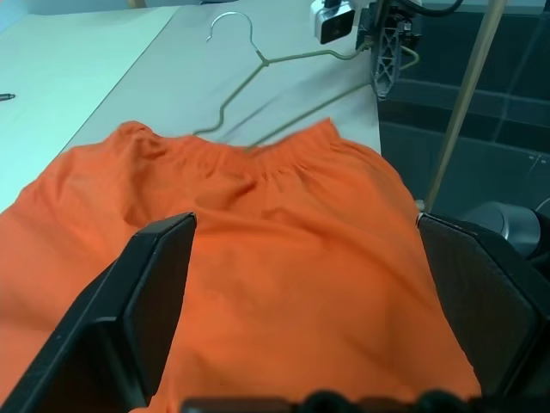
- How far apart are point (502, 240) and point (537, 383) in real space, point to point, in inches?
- Around 1.2 in.
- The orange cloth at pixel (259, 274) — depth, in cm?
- 25.9 cm.
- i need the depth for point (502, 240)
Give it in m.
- I'd estimate 0.077 m.
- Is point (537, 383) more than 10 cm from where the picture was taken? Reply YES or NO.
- NO.
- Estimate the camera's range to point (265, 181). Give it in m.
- The camera is 0.322 m from point (265, 181).
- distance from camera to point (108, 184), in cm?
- Roughly 32.5 cm.
